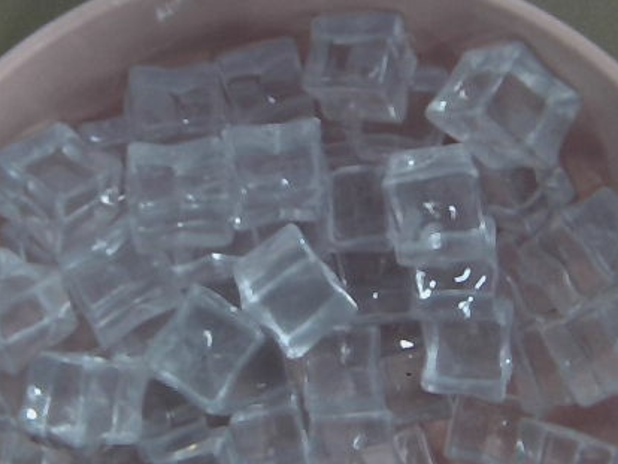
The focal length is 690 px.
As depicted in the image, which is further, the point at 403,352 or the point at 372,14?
the point at 403,352

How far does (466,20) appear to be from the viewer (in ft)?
0.52

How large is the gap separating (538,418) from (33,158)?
156 mm

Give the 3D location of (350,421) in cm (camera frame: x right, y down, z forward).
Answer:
(1.2, 5.5, 20.3)

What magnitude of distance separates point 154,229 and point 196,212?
11 millimetres

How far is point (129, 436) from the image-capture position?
0.18 metres

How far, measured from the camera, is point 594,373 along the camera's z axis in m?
0.19

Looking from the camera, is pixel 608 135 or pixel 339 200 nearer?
pixel 608 135

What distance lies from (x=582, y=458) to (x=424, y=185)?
86mm

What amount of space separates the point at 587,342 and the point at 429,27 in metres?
0.09

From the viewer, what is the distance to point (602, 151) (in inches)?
6.64

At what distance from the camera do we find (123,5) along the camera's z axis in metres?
0.14

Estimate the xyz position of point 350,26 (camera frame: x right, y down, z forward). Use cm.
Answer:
(1.0, -5.0, 16.5)

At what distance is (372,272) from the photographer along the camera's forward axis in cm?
19.7

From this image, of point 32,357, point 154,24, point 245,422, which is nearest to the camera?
point 154,24

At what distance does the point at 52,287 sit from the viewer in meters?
0.17

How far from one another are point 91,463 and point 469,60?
149 mm

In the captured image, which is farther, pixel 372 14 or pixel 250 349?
pixel 250 349

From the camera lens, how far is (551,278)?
0.19m

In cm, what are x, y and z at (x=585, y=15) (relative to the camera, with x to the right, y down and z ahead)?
(9.7, -7.6, 24.3)

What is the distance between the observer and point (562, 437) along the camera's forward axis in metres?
0.20

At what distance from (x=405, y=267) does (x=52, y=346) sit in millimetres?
97

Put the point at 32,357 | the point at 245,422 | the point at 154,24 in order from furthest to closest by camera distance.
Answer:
the point at 245,422
the point at 32,357
the point at 154,24
